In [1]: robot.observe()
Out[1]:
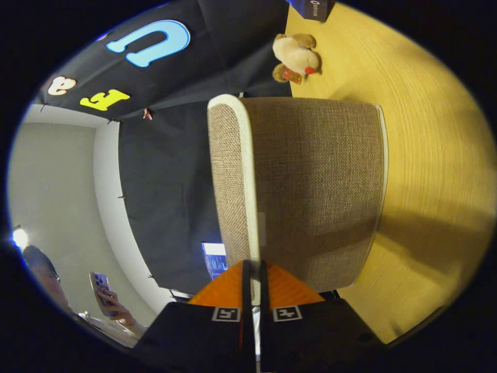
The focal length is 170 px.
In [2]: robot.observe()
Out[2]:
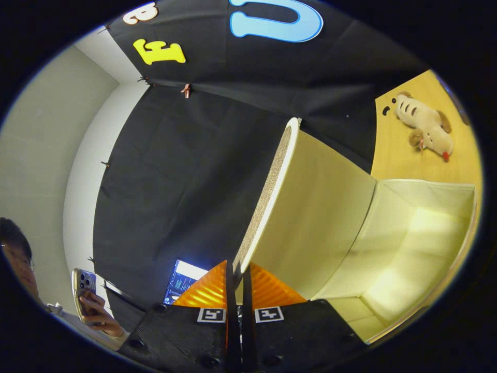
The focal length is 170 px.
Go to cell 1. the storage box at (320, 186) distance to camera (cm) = 13.3
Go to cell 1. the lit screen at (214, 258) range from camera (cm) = 96.5
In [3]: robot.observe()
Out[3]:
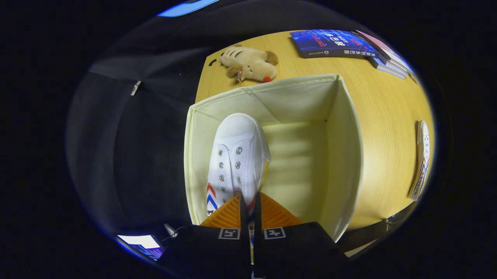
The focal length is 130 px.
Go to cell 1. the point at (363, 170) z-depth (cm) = 13.1
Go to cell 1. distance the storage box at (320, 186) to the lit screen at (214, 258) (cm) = 101.6
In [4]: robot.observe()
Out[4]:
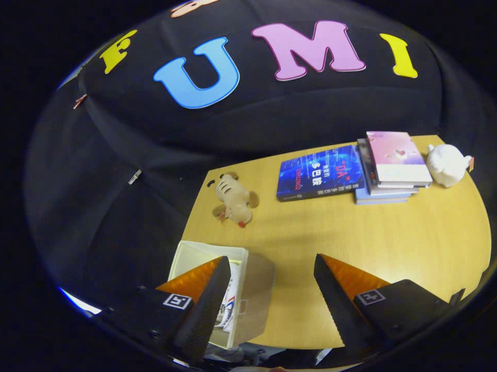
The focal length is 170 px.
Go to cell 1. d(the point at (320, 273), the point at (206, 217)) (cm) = 106.3
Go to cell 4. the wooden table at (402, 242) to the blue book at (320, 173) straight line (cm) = 33.5
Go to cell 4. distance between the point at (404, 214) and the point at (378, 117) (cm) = 49.5
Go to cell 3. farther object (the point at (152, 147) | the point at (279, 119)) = point at (152, 147)
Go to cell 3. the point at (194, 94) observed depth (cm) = 84.5
